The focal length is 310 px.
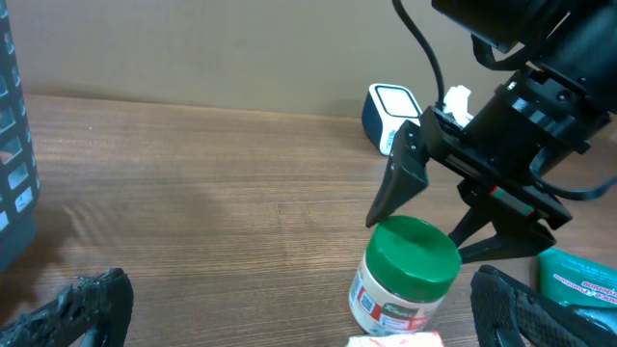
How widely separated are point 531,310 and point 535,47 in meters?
0.17

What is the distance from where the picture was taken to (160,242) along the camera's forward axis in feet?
0.99

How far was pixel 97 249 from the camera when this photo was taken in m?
0.28

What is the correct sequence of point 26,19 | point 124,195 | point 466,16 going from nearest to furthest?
point 466,16, point 124,195, point 26,19

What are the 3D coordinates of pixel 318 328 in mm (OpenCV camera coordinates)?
(8, 126, 256)

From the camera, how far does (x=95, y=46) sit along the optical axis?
498 millimetres

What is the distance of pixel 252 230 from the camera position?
13.22 inches

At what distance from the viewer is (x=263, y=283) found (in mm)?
283

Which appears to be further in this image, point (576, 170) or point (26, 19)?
point (576, 170)

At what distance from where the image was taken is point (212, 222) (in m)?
0.34

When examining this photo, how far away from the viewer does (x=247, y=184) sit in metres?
0.40

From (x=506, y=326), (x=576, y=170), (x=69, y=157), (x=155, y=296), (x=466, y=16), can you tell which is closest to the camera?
(x=506, y=326)

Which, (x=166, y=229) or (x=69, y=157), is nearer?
(x=166, y=229)

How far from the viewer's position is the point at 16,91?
0.23m

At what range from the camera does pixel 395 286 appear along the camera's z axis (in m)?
0.22

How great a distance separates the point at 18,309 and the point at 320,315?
227mm

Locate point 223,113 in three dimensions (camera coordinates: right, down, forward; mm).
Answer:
(-156, -111, 566)

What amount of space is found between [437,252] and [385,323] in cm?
7.0

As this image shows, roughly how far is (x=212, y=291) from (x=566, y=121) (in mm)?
277

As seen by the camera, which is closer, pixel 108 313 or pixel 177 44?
pixel 108 313

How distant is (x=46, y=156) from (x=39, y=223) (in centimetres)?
12.8

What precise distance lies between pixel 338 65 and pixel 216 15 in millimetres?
229

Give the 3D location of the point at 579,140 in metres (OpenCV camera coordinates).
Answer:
(0.152, -0.019, 0.174)
